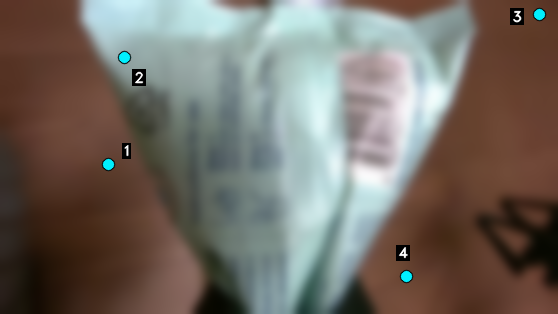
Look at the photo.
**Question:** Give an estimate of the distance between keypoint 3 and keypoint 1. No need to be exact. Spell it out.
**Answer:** Ninety-eight centimetres

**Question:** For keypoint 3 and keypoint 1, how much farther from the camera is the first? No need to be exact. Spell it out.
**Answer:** Thirty-six centimetres

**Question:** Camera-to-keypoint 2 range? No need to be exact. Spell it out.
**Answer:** Six centimetres

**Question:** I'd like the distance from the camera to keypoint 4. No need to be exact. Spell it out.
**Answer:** Fifty-three centimetres

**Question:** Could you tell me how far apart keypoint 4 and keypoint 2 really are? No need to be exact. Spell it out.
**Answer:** Fifty-eight centimetres

